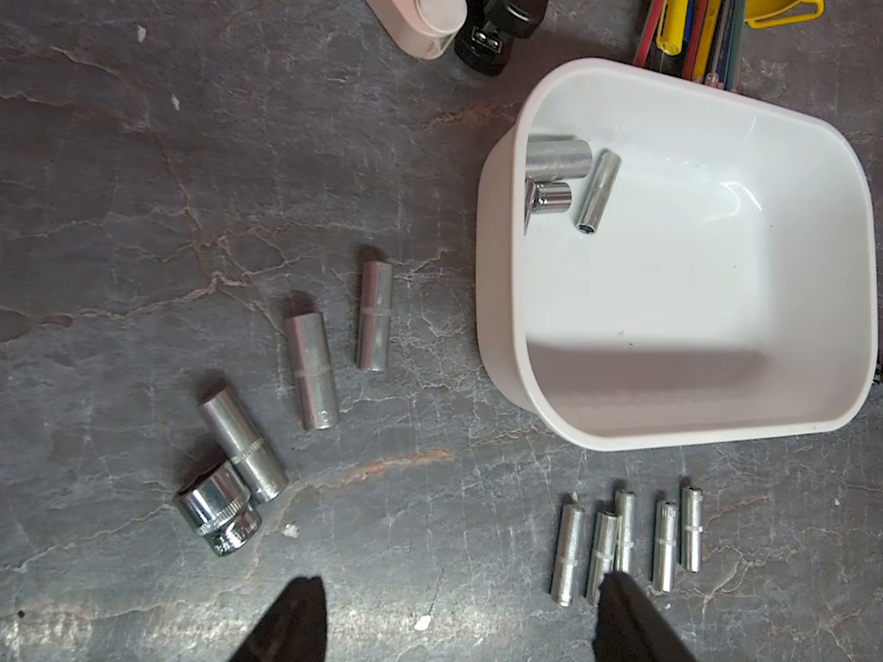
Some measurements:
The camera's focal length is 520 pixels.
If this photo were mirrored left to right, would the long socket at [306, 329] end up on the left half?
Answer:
No
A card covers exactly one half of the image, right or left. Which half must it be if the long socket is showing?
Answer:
Right
